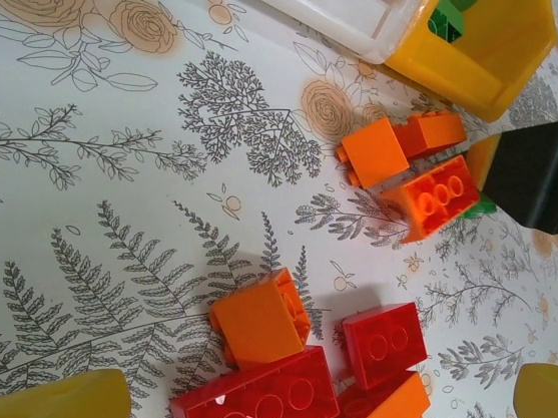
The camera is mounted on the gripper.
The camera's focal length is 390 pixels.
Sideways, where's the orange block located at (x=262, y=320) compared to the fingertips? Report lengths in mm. left: 23
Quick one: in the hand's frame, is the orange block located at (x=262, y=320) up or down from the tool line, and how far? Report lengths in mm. down: 26
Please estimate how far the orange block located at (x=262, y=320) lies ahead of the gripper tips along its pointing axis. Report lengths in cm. 5.9
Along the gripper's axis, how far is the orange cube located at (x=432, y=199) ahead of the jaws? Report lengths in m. 0.135
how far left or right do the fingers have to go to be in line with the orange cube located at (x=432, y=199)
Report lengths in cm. right: 6.3
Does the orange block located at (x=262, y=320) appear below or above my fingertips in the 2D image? above
